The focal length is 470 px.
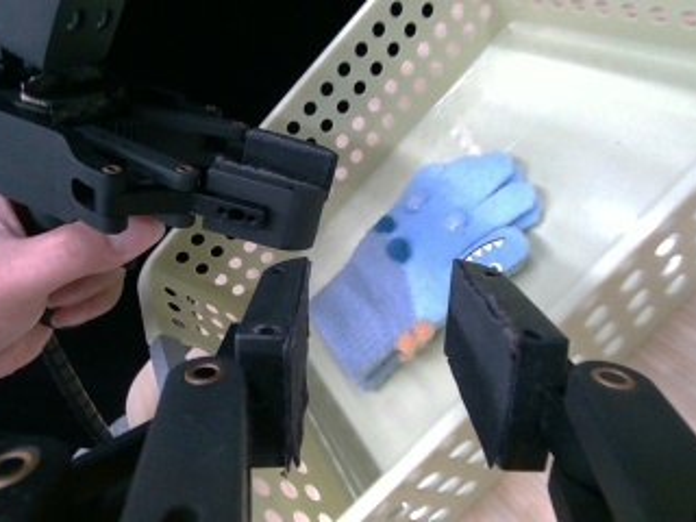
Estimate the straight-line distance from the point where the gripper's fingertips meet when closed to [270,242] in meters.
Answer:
0.065

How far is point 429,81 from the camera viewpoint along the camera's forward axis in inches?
12.07

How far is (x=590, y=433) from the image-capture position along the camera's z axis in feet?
0.198

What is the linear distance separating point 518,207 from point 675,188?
0.349ft

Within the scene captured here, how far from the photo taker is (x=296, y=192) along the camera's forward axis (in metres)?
0.158

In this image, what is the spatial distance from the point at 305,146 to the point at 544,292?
0.413 ft

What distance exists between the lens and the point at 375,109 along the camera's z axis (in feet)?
0.985

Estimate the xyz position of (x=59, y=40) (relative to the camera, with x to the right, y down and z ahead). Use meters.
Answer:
(-0.106, -0.081, 0.169)

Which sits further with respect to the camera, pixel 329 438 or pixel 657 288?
pixel 329 438

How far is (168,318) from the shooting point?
0.257 meters

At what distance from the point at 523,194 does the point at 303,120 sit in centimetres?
13.2

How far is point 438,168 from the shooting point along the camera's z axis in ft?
0.899

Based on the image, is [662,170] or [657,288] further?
[662,170]

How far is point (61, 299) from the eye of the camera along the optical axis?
202 millimetres

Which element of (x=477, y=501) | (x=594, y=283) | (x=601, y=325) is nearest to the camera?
(x=594, y=283)

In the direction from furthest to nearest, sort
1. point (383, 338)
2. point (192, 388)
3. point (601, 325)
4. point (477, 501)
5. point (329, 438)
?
point (329, 438) → point (383, 338) → point (477, 501) → point (601, 325) → point (192, 388)

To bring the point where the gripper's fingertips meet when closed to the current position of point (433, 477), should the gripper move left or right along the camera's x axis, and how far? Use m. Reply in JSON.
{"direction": "right", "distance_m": 0.023}

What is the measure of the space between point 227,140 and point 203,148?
1.1 centimetres

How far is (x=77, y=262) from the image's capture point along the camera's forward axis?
177mm

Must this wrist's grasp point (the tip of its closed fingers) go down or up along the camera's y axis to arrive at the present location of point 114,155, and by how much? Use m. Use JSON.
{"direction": "up", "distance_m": 0.041}

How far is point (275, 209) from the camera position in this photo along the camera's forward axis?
0.529 ft

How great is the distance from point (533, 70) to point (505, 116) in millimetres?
33

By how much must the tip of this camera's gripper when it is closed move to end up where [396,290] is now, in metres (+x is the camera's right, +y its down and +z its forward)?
(0.019, 0.008, 0.120)

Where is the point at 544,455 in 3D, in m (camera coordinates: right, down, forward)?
(0.031, 0.031, 0.076)

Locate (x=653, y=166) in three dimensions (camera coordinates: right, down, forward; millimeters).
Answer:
(136, -42, 214)

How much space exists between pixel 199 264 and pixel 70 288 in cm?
10.5

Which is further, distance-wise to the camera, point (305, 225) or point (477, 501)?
point (477, 501)
